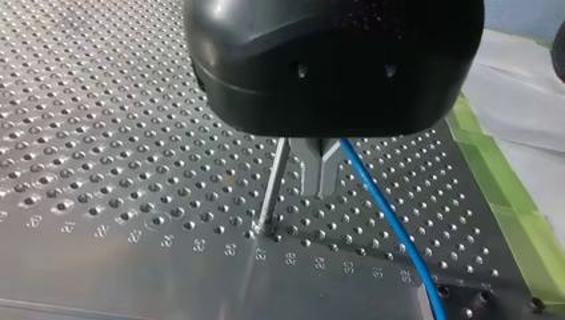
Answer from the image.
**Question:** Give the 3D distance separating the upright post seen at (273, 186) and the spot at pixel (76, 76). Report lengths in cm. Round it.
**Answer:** 24 cm

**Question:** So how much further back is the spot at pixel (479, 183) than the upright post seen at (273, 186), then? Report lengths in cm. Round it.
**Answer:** 12 cm

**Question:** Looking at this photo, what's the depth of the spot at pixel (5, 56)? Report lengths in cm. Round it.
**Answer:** 37 cm

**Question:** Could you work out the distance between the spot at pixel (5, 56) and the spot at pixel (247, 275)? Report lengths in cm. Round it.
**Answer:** 32 cm

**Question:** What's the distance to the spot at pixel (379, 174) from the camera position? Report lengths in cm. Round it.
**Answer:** 36 cm

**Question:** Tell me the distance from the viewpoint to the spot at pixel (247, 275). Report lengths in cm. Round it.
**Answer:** 25 cm

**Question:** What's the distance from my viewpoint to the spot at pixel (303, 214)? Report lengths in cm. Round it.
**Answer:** 30 cm

